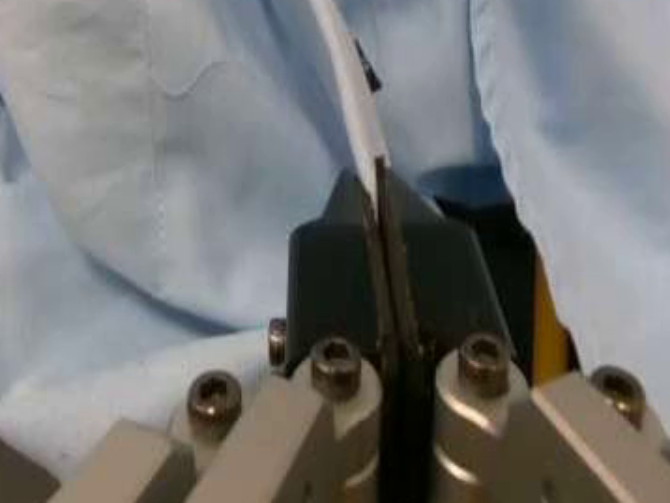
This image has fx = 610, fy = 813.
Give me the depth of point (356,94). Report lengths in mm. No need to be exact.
143
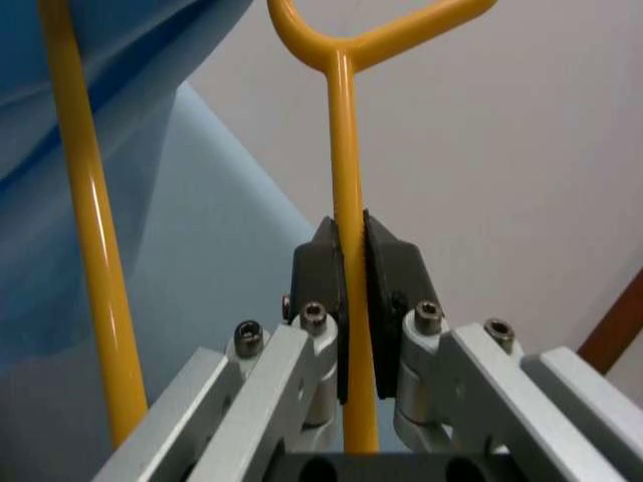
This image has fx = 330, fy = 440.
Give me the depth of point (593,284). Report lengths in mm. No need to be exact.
654
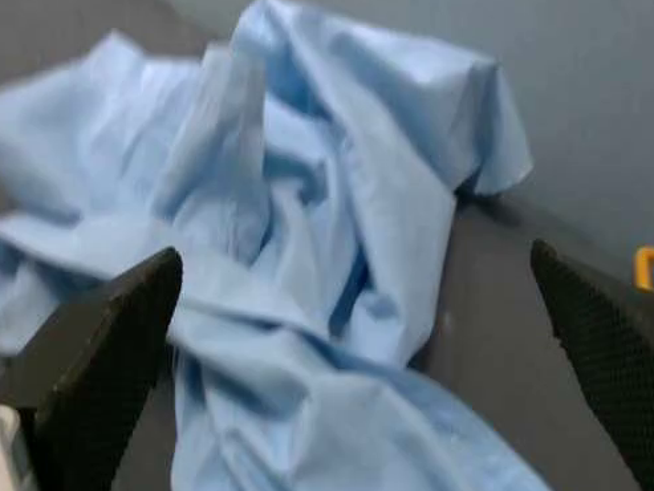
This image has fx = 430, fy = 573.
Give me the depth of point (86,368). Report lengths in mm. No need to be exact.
76
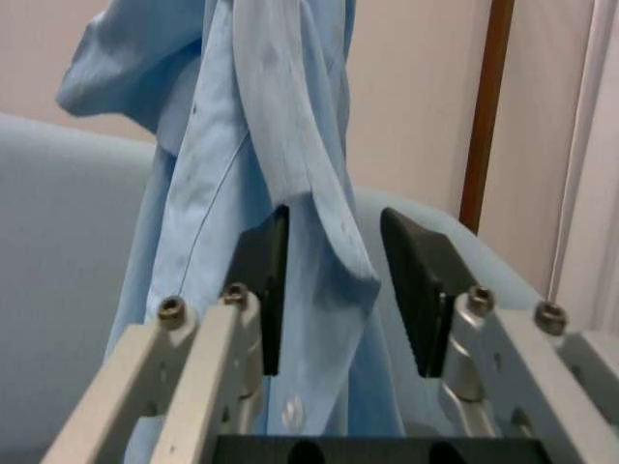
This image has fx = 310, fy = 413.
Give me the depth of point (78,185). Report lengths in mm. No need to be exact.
467
